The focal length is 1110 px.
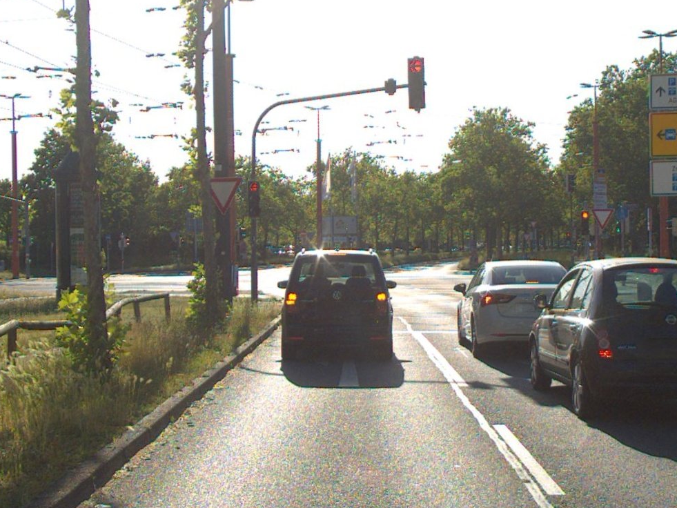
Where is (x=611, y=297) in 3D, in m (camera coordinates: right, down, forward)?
(2.63, 0.40, 10.69)

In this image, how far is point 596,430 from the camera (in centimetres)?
1013

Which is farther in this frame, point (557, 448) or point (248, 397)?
point (248, 397)

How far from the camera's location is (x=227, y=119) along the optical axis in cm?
4873

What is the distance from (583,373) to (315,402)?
9.23 ft

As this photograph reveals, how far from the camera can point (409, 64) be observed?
1000 inches

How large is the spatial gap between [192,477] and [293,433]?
2114 millimetres

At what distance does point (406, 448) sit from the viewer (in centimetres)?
899

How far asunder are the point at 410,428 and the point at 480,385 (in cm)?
343

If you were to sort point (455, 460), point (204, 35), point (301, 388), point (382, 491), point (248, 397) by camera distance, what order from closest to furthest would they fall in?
1. point (382, 491)
2. point (455, 460)
3. point (248, 397)
4. point (301, 388)
5. point (204, 35)

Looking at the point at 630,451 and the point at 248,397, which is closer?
the point at 630,451

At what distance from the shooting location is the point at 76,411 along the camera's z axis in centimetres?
974

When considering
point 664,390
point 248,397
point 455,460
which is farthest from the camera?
point 248,397

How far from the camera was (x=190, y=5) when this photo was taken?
834 inches

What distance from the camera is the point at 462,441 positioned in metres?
9.32

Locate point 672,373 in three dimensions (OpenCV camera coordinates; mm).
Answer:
(3128, 1071, 10381)

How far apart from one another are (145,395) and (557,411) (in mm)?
4140

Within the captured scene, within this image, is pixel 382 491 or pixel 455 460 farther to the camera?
pixel 455 460

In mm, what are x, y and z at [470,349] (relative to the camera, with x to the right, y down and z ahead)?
(2207, 1530, 18661)

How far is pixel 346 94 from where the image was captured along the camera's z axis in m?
26.2

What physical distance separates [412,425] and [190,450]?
7.62 feet

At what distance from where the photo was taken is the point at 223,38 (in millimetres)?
23198

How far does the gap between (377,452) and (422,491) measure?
151 centimetres
